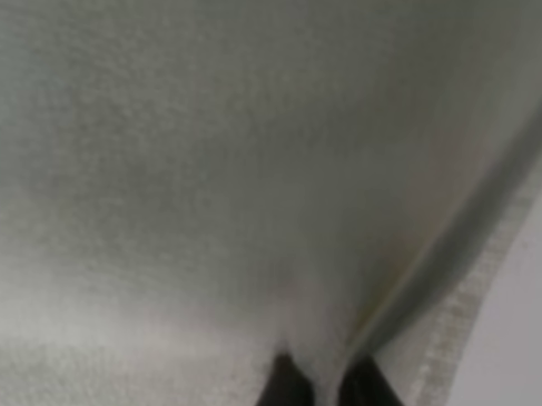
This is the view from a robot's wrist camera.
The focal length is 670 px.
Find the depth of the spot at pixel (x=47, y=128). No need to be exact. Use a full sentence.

The distance from the camera to the spot at pixel (x=47, y=128) comes out to 0.10 m.

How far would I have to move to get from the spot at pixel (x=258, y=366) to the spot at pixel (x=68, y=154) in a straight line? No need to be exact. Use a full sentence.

The vector from the spot at pixel (x=258, y=366) to the spot at pixel (x=68, y=154) has a length of 0.05 m.

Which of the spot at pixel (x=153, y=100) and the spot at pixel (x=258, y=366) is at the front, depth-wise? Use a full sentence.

Measured from the camera, the closer of the spot at pixel (x=153, y=100) and the spot at pixel (x=258, y=366) is the spot at pixel (x=153, y=100).

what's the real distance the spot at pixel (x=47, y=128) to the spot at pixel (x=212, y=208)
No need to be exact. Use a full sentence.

The distance from the spot at pixel (x=47, y=128) to the spot at pixel (x=212, y=208) is 0.03 m.

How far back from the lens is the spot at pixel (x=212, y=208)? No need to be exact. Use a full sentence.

The range from the camera to the spot at pixel (x=212, y=208) is 0.11 m.

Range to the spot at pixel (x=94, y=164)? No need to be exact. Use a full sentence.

Judging by eye, the spot at pixel (x=94, y=164) is 0.10 m from the camera.

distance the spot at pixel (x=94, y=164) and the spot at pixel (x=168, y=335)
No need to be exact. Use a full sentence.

The estimated distance from the spot at pixel (x=168, y=335) to the spot at pixel (x=94, y=164) is 0.03 m.

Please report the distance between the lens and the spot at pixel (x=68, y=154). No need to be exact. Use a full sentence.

Relative to the camera, the spot at pixel (x=68, y=154) sits at a depth of 0.10 m.

